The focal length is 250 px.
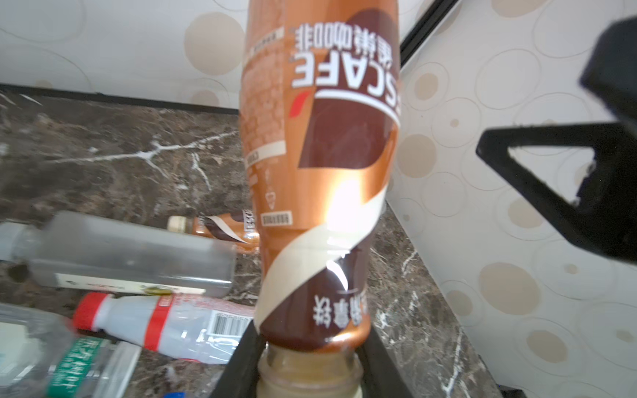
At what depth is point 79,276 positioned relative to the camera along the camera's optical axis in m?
0.21

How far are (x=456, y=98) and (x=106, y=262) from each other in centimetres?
66.6

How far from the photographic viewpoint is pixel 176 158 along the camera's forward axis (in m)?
0.37

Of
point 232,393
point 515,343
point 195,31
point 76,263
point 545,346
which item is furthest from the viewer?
point 515,343

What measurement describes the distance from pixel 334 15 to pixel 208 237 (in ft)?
0.95

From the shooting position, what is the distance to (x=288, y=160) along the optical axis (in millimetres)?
66

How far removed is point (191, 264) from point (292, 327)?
0.774 ft

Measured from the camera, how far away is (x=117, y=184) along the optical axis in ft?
1.00

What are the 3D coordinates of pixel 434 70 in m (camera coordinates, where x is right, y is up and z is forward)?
(0.274, 0.284, 0.588)

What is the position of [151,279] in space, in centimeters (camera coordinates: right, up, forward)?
(-16.5, -7.4, 23.7)

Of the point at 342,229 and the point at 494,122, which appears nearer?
the point at 342,229

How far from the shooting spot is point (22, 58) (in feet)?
0.99

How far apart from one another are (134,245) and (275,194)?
0.808 feet

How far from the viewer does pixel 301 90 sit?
0.07 meters

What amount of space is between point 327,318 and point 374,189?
35mm

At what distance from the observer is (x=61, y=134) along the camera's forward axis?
0.30 m

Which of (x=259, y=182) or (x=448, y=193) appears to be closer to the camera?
(x=259, y=182)

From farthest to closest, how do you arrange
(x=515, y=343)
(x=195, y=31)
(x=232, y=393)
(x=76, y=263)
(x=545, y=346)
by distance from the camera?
(x=515, y=343)
(x=545, y=346)
(x=195, y=31)
(x=76, y=263)
(x=232, y=393)

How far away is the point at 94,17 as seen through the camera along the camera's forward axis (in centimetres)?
30.7

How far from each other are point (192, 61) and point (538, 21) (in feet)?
2.04

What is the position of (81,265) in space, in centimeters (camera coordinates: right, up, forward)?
(-21.0, -5.5, 21.0)

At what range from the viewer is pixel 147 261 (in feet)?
0.79

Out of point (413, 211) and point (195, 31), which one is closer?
point (195, 31)
